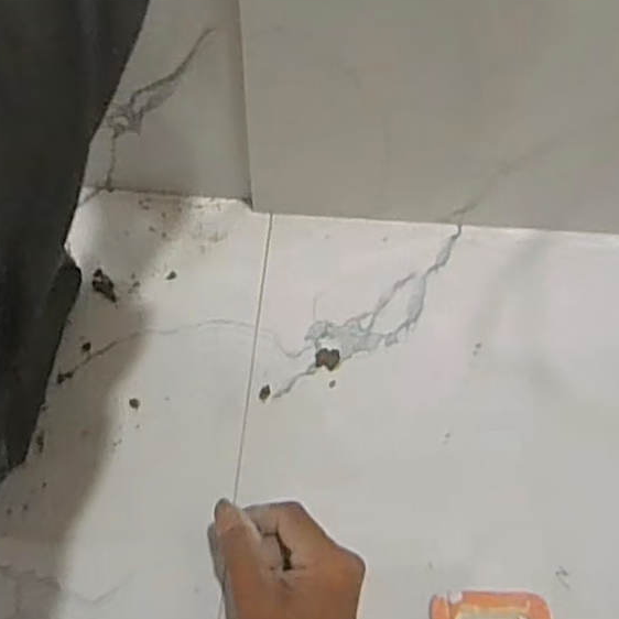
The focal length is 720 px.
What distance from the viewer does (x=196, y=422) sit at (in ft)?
1.773

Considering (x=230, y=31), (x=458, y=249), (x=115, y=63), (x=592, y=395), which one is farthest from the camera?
(x=458, y=249)

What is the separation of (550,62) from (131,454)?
38.9cm

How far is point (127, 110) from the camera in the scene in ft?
1.841

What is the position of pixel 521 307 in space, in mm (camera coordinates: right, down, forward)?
(176, -1, 597)

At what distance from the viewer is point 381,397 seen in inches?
21.90

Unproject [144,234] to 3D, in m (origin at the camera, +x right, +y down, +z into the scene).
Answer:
(-0.143, -0.065, 0.619)

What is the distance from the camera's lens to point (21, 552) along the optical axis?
1.618ft

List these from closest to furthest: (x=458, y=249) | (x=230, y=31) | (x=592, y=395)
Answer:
(x=230, y=31) < (x=592, y=395) < (x=458, y=249)

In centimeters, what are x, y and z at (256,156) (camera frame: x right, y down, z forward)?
(-4.2, -12.0, 56.6)

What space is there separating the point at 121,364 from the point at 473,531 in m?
0.293

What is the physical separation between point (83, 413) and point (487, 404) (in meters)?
0.309

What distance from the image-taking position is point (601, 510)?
0.521m

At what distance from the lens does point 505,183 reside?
0.577 metres

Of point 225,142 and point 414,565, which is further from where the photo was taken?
point 225,142

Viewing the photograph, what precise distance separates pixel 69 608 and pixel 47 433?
126mm

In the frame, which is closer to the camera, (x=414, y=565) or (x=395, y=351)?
(x=414, y=565)

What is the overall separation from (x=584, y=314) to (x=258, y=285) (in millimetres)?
270

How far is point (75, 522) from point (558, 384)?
1.243ft

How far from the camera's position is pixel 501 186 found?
0.581 m

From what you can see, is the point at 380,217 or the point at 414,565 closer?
the point at 414,565

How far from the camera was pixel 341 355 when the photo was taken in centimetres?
57.0

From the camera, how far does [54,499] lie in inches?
20.13
